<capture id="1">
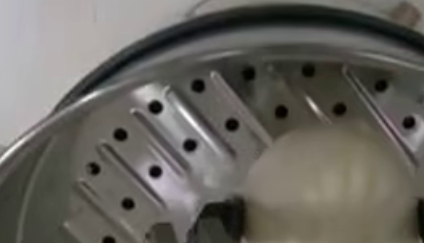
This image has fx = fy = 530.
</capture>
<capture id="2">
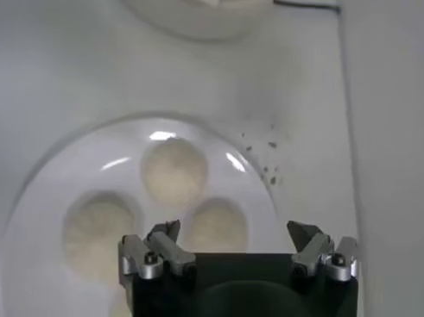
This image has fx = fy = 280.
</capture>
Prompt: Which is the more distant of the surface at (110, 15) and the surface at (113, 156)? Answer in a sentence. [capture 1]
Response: Looking at the surface at (110, 15) and the surface at (113, 156), the one further back is the surface at (110, 15).

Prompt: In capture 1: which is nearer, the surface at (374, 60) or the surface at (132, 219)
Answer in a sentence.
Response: Out of the surface at (374, 60) and the surface at (132, 219), closest to the camera is the surface at (374, 60).

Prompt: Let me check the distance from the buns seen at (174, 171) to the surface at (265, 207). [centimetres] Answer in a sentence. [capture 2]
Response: The estimated distance from the surface at (265, 207) to the buns seen at (174, 171) is 13.5 cm.

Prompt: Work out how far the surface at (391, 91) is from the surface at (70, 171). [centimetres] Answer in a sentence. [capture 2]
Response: The vector from the surface at (391, 91) to the surface at (70, 171) has a length of 45.2 cm.

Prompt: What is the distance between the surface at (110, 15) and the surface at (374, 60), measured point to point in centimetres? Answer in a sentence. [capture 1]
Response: distance from the surface at (110, 15) to the surface at (374, 60) is roughly 26.0 cm

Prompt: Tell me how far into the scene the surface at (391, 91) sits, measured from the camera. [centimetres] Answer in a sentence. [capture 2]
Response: In camera coordinates, the surface at (391, 91) has a depth of 40.9 cm.

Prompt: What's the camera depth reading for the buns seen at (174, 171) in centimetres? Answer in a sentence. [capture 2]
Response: The buns seen at (174, 171) lies at roughly 36.9 cm from the camera.

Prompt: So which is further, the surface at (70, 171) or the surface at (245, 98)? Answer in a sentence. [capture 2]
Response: In terms of distance to the camera, between the surface at (70, 171) and the surface at (245, 98) the larger belongs to the surface at (245, 98).

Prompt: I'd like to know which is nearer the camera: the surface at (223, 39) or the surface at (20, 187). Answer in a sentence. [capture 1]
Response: From the camera's viewpoint, the closer of the surface at (223, 39) and the surface at (20, 187) is the surface at (223, 39).

